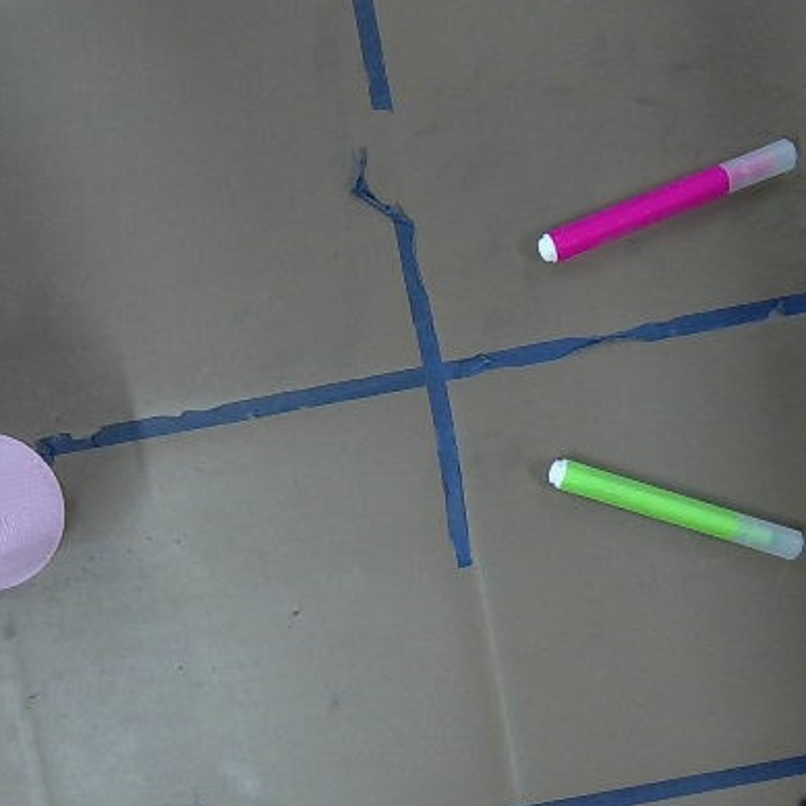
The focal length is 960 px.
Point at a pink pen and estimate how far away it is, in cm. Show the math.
Position in the image: (616, 220)
Edge pixels: (540, 252), (795, 150)
Apparent size = sqrt((795 - 540)^2 + (252 - 150)^2) = 275 px
Real size ≈ 13.6 cm
Depth = focal length * real size / apparent size = 960 * 13.6 / 275 = 47.5 cm
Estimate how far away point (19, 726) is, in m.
0.51
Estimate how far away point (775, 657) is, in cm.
50.5
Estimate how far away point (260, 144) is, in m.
0.49
